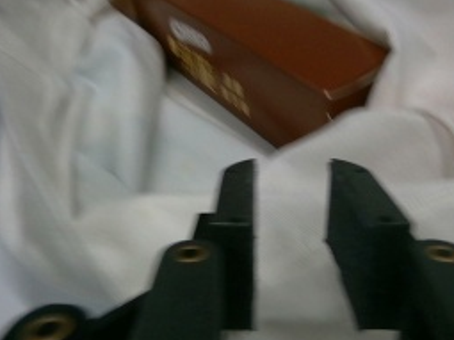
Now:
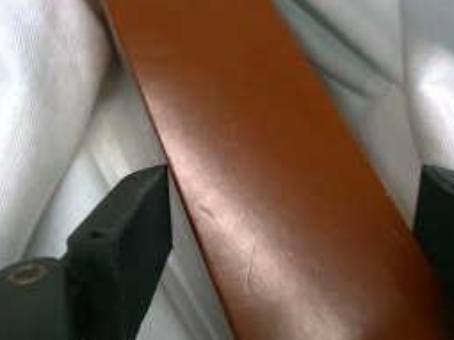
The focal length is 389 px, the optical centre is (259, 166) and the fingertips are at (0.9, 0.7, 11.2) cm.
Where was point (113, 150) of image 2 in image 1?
[182, 97]
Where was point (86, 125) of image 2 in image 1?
[164, 85]
